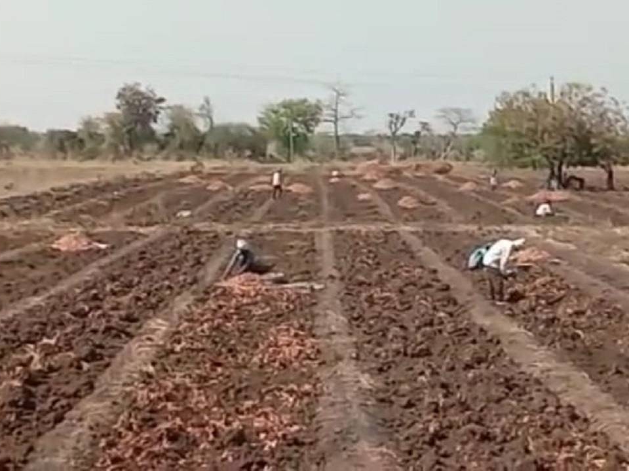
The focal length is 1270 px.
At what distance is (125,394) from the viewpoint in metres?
11.5

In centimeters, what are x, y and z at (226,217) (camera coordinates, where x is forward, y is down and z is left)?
(3564, -50, 246)

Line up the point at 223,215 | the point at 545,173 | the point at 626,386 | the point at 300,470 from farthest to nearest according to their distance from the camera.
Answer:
the point at 545,173, the point at 223,215, the point at 626,386, the point at 300,470

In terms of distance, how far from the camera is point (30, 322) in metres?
15.8

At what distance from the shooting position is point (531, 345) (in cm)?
1440

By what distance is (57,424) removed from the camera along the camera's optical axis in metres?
10.5

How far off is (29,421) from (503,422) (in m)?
3.90

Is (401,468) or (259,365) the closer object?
(401,468)

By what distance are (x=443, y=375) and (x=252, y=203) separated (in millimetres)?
30295

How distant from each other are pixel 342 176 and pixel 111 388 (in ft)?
188

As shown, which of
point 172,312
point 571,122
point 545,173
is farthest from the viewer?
point 545,173

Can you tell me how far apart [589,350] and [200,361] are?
441 cm

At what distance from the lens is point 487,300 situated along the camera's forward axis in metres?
18.1

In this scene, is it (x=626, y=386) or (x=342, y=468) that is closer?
(x=342, y=468)

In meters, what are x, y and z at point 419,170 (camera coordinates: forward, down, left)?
(78.11, -4.01, -6.42)

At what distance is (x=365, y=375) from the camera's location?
12530 millimetres

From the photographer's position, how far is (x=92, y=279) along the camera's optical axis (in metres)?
20.5

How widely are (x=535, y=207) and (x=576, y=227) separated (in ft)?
27.5

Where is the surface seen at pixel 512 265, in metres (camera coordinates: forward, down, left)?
(22.26, 0.53, -3.47)

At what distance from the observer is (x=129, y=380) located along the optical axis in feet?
40.0

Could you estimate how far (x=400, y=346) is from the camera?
14.1 meters

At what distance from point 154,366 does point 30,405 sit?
1.94m

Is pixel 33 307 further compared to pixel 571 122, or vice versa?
pixel 571 122
